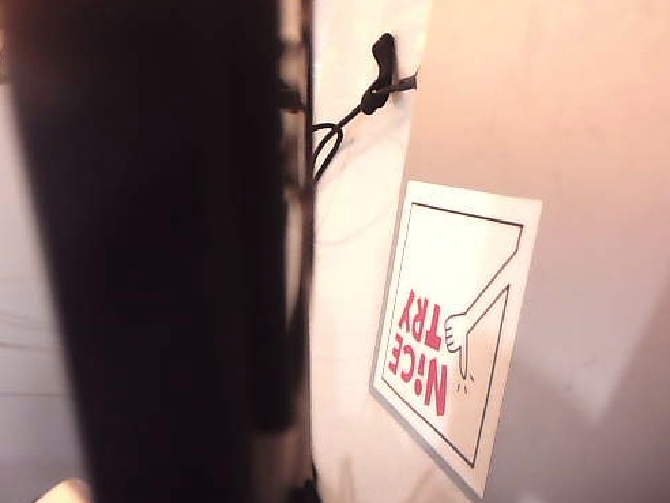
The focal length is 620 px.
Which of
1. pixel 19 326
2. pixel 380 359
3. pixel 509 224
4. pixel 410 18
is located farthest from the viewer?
pixel 19 326

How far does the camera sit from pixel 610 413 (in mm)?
144

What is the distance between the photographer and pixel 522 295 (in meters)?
0.179

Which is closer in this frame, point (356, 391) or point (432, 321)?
point (432, 321)

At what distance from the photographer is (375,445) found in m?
0.271

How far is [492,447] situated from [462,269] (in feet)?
0.195

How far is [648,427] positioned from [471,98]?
0.411 feet

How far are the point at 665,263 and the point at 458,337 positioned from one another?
0.282 ft

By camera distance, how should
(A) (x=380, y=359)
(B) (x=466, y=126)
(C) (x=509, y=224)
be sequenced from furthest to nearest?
1. (A) (x=380, y=359)
2. (B) (x=466, y=126)
3. (C) (x=509, y=224)

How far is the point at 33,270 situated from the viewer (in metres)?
1.015

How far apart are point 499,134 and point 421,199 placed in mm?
54

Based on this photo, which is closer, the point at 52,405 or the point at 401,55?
the point at 401,55

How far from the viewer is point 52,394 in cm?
104.0

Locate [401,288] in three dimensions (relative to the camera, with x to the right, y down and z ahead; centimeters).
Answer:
(2.7, 1.5, 25.7)

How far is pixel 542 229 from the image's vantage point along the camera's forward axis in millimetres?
173

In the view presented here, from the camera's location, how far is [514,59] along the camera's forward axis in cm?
19.6

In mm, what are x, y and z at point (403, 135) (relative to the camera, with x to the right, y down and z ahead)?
(36, -60, 322)

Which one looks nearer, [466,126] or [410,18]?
[466,126]

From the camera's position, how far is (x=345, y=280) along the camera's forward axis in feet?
1.216

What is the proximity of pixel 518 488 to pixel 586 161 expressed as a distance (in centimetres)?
9.1

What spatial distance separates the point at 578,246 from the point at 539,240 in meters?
0.016

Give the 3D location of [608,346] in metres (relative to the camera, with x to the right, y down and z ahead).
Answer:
(0.064, 0.023, 0.146)

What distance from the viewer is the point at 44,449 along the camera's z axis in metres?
1.041
